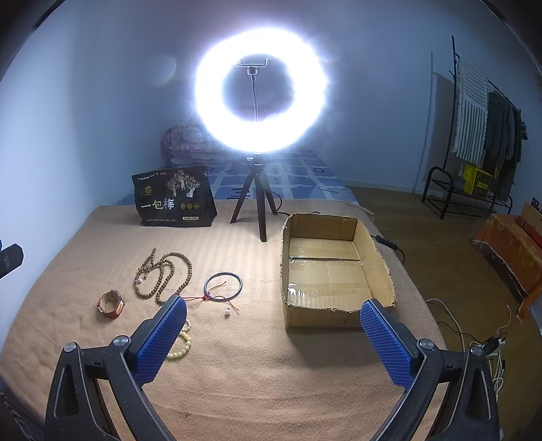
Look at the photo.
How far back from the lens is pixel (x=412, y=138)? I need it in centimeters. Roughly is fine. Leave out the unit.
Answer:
157
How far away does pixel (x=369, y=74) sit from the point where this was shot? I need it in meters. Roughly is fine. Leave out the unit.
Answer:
1.34
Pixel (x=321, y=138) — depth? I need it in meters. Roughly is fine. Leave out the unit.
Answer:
1.67
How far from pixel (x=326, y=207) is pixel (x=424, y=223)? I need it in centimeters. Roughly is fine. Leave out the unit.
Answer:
116
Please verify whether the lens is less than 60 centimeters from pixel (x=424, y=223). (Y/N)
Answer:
N.
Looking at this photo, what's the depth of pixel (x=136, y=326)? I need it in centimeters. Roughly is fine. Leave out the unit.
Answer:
27
